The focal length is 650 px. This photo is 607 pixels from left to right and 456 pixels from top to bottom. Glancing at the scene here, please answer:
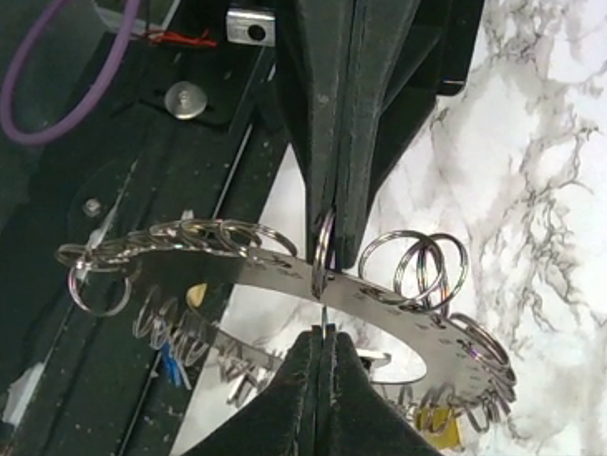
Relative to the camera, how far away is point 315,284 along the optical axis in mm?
168

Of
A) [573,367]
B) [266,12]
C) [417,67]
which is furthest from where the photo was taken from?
[573,367]

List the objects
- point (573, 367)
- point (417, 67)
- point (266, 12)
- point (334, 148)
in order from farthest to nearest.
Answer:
point (573, 367), point (266, 12), point (417, 67), point (334, 148)

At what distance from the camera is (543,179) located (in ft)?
1.572

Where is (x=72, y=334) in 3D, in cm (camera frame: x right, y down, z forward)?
(-14.6, 6.8, 42.1)

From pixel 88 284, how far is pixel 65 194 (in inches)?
2.59

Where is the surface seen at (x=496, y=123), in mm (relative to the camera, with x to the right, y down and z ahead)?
(149, -80, 495)

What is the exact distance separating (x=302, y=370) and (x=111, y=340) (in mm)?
331

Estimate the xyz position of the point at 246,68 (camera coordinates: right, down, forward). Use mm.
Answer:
(-42, -118, 495)

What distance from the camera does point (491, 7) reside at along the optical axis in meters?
0.536

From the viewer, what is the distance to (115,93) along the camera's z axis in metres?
0.484

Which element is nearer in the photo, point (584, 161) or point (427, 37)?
point (427, 37)

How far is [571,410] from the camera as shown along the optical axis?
41.7 centimetres

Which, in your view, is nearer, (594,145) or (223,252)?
(223,252)

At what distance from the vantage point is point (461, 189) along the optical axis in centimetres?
47.3

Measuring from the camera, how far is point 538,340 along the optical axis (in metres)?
0.434

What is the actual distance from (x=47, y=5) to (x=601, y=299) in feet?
1.514

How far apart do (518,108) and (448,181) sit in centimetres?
8.9

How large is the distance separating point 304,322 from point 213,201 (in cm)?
10.7

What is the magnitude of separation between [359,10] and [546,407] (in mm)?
346

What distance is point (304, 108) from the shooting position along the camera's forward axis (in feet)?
0.626

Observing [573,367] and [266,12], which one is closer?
[266,12]

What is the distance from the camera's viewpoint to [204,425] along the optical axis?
0.406 metres
